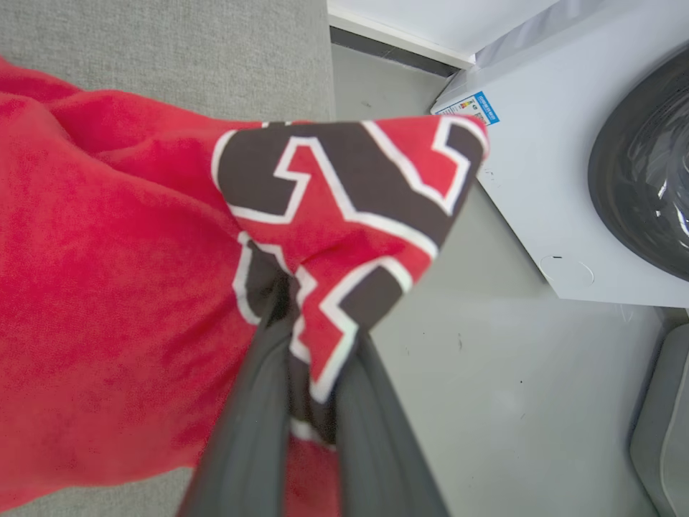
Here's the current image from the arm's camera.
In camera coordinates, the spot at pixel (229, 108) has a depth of 7.0 inches.
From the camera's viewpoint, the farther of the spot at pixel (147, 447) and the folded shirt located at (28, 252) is the spot at pixel (147, 447).
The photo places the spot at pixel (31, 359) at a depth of 4.3 inches.
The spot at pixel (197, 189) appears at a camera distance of 5.0 inches.
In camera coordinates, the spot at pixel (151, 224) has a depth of 4.8 inches.
